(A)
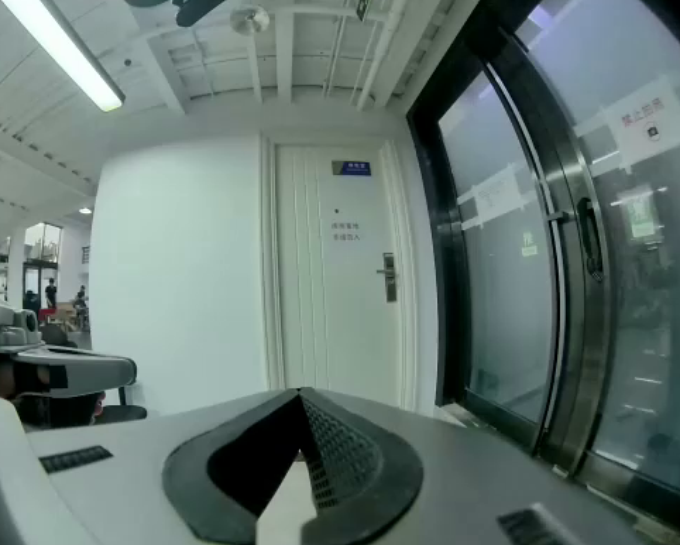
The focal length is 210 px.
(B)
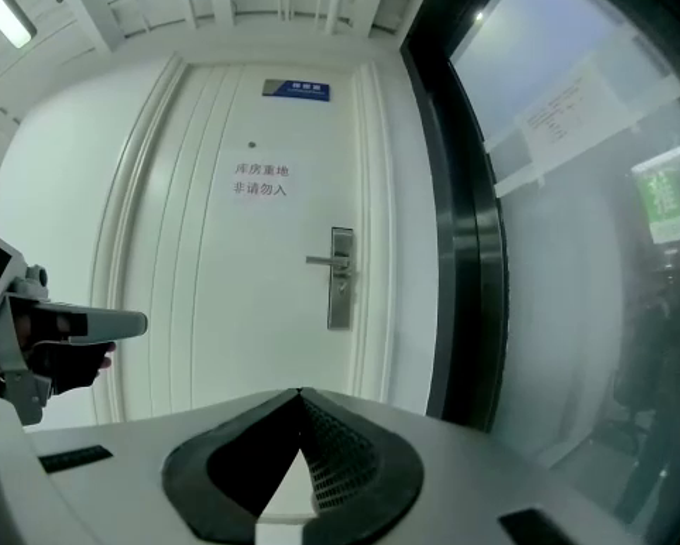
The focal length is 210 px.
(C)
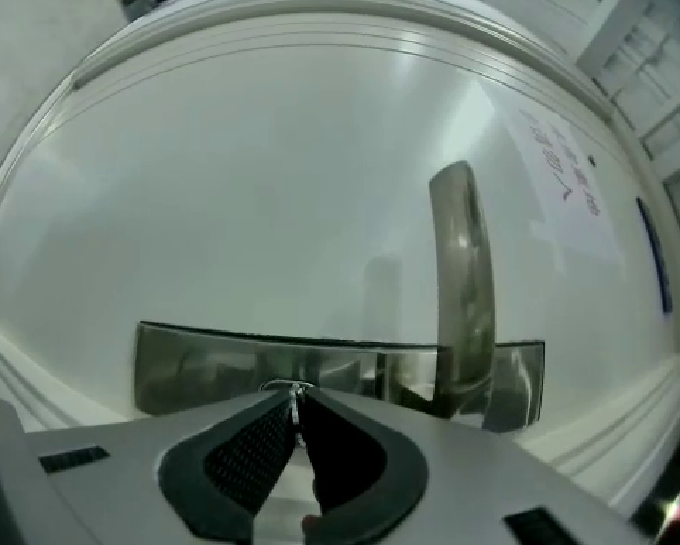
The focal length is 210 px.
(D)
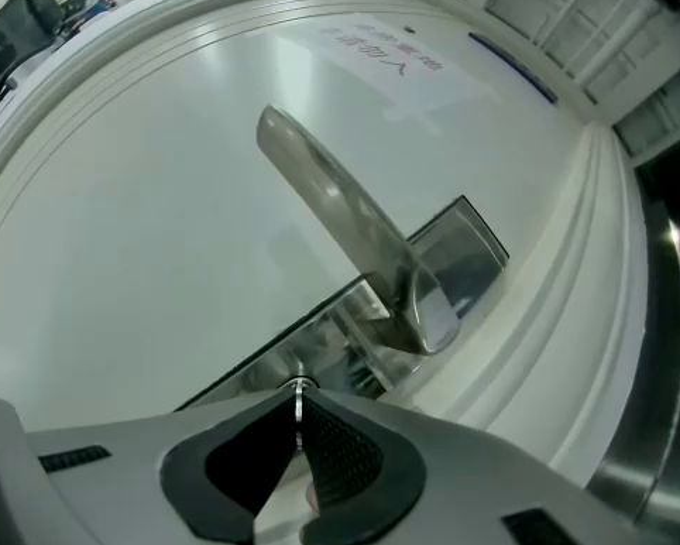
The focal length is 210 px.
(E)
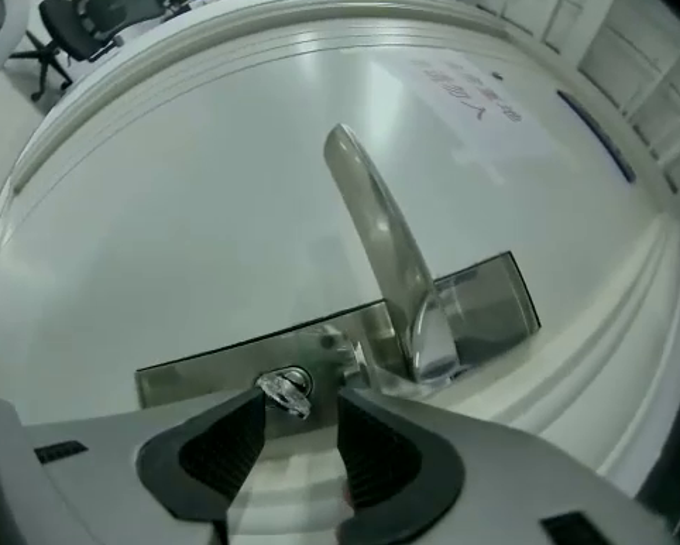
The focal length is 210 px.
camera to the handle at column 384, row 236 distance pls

Close to 0.09 m.

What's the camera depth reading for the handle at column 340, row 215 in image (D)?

Depth: 0.09 m.

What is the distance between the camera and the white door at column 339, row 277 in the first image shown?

About 1.39 m from the camera.

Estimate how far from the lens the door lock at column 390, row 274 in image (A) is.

Looks like 1.47 m.

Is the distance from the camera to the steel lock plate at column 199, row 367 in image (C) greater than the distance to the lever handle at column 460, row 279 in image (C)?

yes

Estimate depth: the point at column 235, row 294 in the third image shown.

0.14 m.

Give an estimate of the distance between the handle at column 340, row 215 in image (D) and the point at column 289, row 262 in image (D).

Around 0.07 m, point to point.

